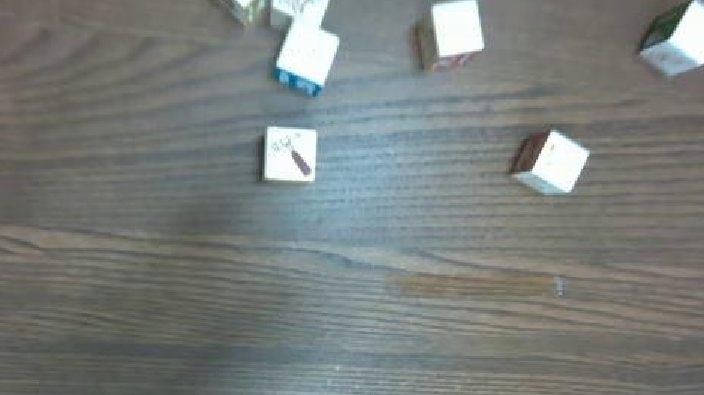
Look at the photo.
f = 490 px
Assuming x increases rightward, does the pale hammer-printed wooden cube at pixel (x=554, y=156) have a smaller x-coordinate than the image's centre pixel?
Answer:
no
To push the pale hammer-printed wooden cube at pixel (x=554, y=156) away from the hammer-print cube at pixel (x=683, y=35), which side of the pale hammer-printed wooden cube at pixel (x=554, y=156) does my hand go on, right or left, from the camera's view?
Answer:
right
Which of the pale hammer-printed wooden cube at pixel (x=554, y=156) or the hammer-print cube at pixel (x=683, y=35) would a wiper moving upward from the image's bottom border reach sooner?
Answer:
the pale hammer-printed wooden cube
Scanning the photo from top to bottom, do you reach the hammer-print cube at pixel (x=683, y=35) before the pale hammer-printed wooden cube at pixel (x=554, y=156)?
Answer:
yes
